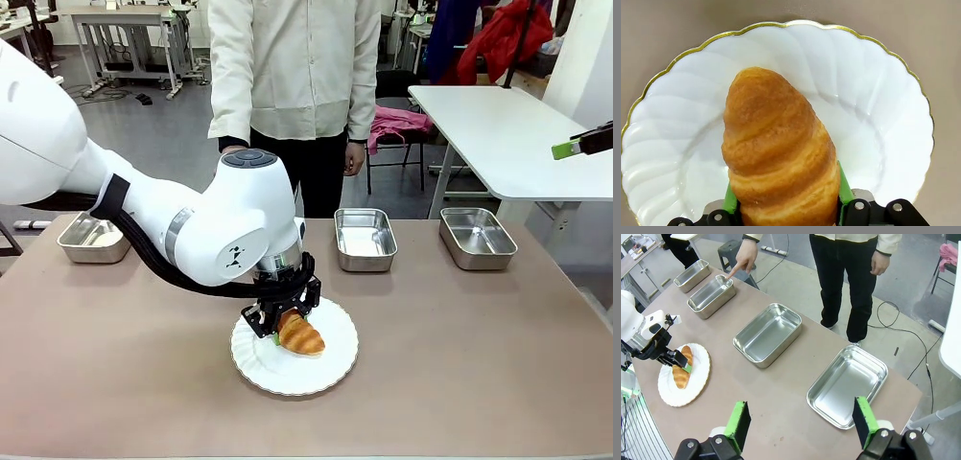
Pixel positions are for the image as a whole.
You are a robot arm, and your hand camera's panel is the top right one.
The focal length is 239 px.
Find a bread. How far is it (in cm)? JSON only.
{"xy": [777, 161], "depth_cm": 10.5}
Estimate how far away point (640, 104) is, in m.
0.12
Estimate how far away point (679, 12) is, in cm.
11.0
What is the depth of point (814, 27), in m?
0.11
